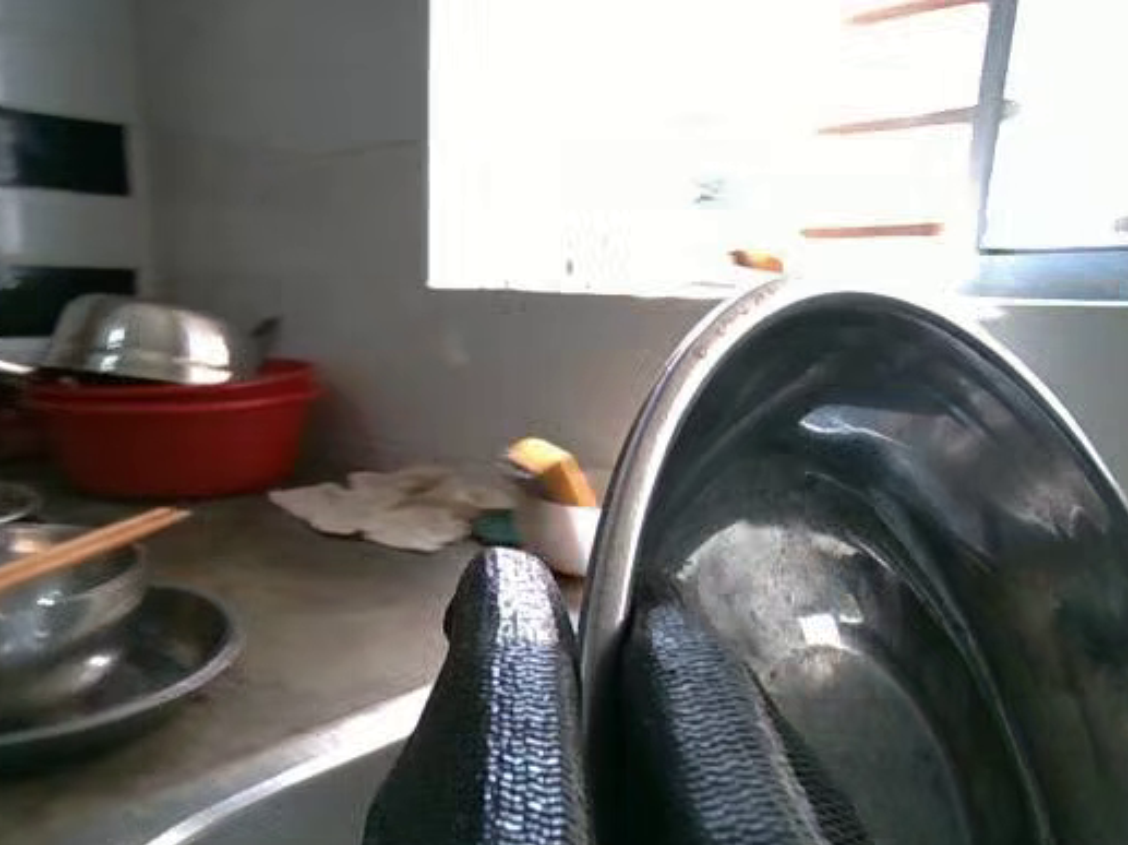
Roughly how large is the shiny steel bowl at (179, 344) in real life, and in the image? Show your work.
Actual span ~ 18.3 cm
Opposite edges: (57, 328), (261, 356)
Span in pixels = sqrt((261 - 57)**2 + (356 - 328)**2) = 206 px
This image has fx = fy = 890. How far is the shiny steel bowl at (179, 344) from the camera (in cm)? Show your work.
Distance from the camera = focal length * actual span / span in pixels = 890 * 18.3 / 206 = 79.1 cm
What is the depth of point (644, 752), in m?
0.07
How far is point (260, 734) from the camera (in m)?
0.38
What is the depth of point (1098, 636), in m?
0.17
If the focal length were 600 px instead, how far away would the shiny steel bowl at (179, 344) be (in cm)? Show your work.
Distance from the camera = focal length * actual span / span in pixels = 600 * 18.3 / 206 = 53.3 cm
